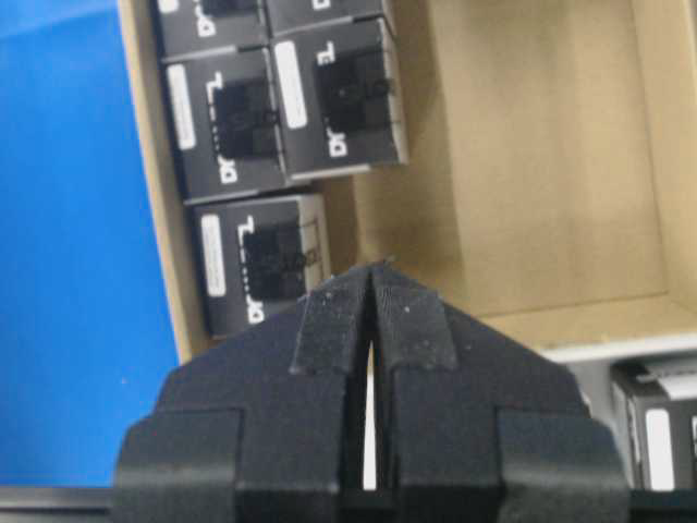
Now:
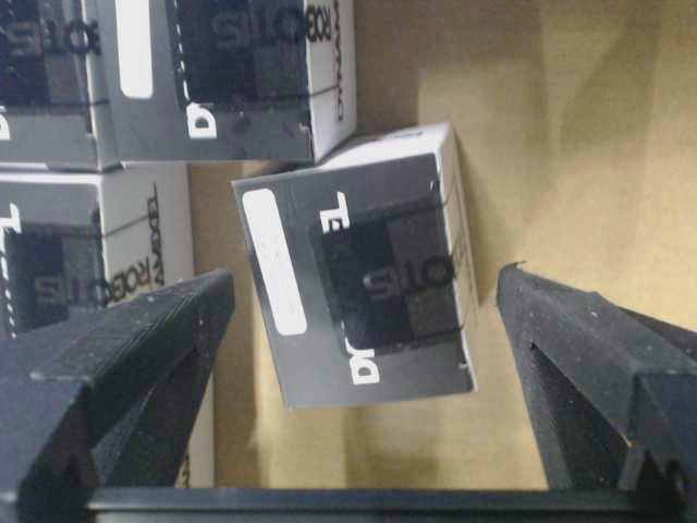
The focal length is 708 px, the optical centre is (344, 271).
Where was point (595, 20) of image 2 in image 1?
out of view
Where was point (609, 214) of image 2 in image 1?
[559, 54]
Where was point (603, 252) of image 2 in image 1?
[561, 78]
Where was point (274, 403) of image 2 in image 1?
[368, 232]
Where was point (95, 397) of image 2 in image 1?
on the gripper
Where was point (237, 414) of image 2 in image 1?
[343, 247]
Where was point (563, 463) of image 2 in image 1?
on the gripper
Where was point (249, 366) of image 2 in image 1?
[348, 209]
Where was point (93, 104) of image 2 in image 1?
[259, 5]
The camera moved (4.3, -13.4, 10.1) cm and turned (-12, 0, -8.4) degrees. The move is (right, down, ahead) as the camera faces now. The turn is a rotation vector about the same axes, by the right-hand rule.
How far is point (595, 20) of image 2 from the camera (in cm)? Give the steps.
In image 1: out of view, so can't triangulate
Estimated depth: about 18.6 cm
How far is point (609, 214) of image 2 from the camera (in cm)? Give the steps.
In image 1: (559, 54)
Lens distortion: small
With the camera's turn undone = (559, 54) rotated by (12, 0, 8.4) degrees = (621, -83)
Shift in y = -83 - 214 = -297 px
Pixels from centre = -83 - 271 = -354 px
Depth = (focal length * move down - pixels from centre * move ahead) / shift = (708 * (-13.4) - (-354) * 10.1) / (-297) = (-9487.2 - (-3575.4)) / (-297) = -5911.8 / (-297) = 19.9 cm
